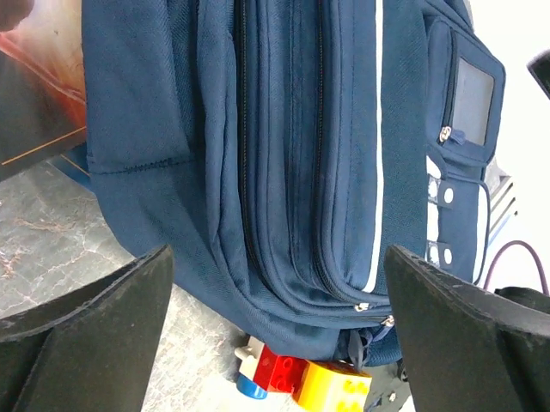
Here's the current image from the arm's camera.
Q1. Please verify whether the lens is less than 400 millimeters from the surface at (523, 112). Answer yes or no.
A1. No

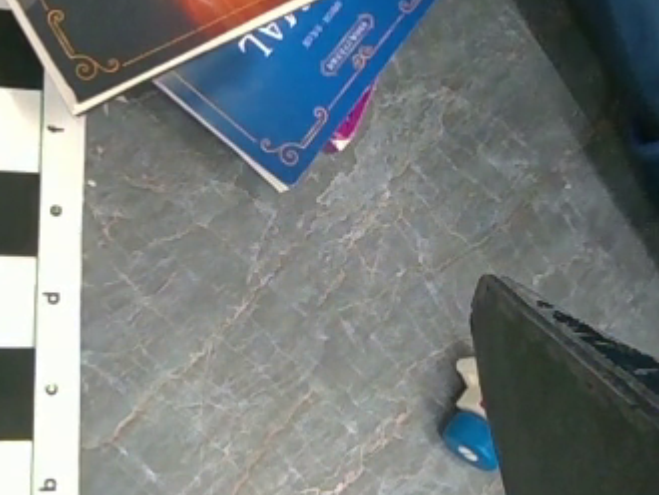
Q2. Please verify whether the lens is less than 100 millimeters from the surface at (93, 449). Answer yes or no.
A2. No

